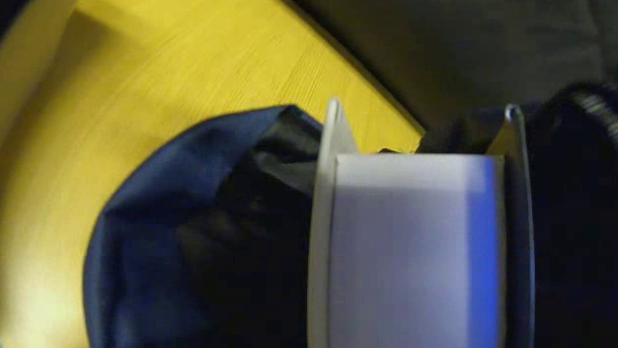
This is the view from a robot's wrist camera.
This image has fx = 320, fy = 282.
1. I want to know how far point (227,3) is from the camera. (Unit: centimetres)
24.7 centimetres
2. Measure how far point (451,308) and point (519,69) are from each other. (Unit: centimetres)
38.6 centimetres
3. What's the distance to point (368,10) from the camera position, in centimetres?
32.1 centimetres
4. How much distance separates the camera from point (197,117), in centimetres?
20.6 centimetres
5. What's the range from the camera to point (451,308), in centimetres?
6.0 centimetres
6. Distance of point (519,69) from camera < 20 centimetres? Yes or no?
no
